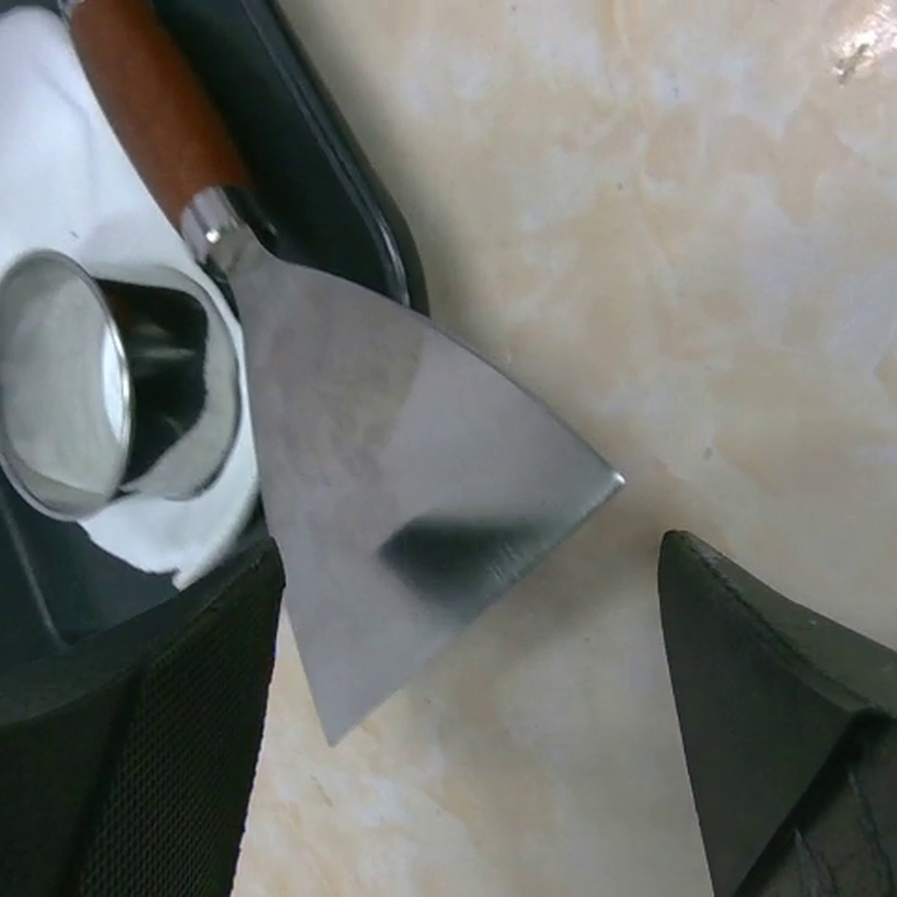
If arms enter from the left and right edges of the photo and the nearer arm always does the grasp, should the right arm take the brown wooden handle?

no

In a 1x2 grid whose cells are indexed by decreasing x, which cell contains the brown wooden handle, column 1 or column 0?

column 1

